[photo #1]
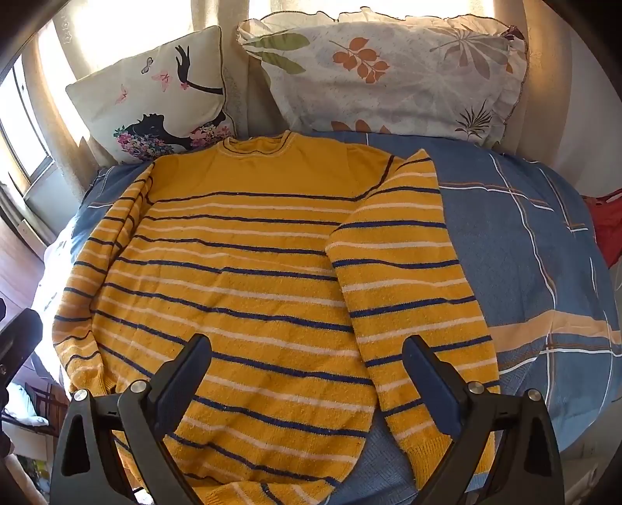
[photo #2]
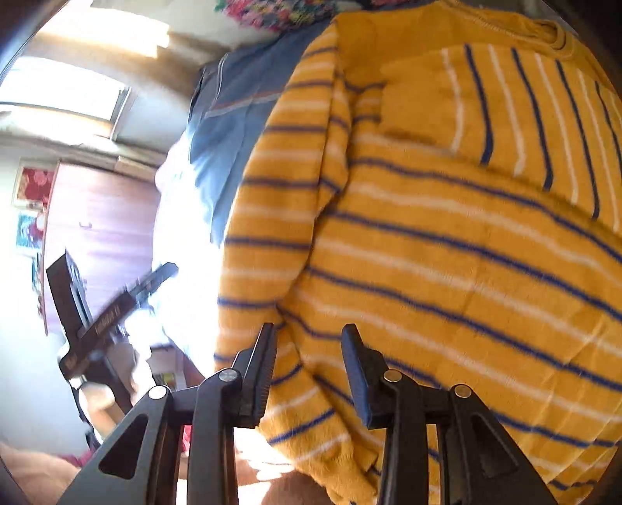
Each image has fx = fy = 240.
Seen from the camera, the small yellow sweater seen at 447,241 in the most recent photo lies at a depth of 12.0 cm.
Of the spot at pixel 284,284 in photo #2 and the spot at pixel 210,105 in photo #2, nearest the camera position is the spot at pixel 284,284 in photo #2.
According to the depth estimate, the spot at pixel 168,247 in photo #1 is 26.2 cm from the camera.
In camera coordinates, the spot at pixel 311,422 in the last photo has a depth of 14.1 cm.
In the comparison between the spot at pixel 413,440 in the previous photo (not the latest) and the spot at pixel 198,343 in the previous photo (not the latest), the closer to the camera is the spot at pixel 198,343 in the previous photo (not the latest).
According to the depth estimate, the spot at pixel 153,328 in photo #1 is 20.0 cm from the camera.
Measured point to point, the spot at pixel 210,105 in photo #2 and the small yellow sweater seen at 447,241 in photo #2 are 40.6 cm apart.
